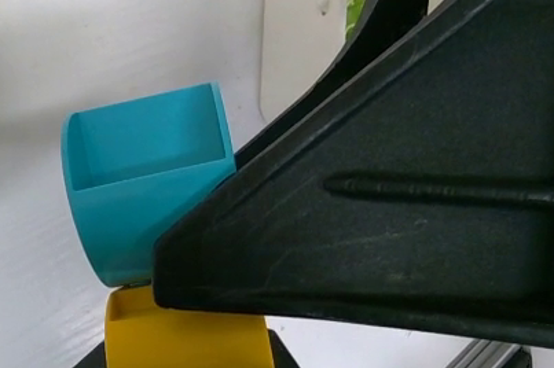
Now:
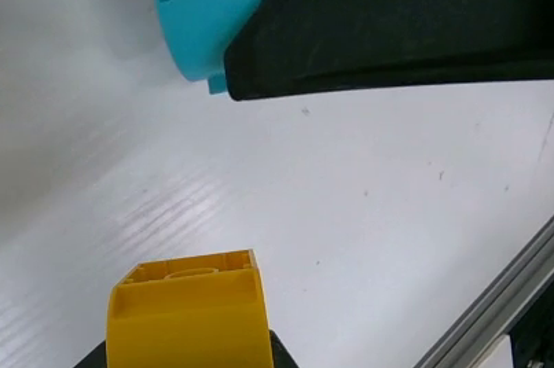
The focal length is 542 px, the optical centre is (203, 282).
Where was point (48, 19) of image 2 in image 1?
[26, 175]
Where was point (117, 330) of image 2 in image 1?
moved
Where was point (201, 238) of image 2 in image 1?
hidden
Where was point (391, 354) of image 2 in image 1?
out of view
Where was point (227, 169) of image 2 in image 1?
hidden
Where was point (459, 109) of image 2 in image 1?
hidden
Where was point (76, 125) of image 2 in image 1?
[36, 255]
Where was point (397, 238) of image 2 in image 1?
out of view
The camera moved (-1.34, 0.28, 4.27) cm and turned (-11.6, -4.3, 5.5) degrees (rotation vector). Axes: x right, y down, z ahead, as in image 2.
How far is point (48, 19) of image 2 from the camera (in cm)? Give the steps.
In image 1: (26, 175)
Lens distortion: small
Without the rotation = (26, 175) rotated by (11.6, 4.3, -5.5) degrees = (46, 75)
Shift in y = 75 − 19 = 56 px
Pixels from centre = 75 − 282 = -207 px
Depth = (focal length × move down − pixels from centre × move ahead) / shift = (542 × 0.28 − (-207) × 4.27) / 56 = (151.76 − (-883.89)) / 56 = 1035.65 / 56 = 18.5 cm
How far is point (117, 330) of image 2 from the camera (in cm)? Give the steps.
In image 1: it moved, so can't triangulate
Depth by eye ≈ 10.9 cm
